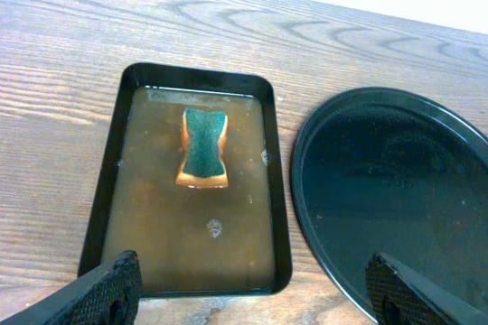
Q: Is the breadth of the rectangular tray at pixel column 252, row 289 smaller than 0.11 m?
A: No.
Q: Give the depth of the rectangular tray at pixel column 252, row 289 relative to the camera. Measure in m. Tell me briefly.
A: 0.296 m from the camera.
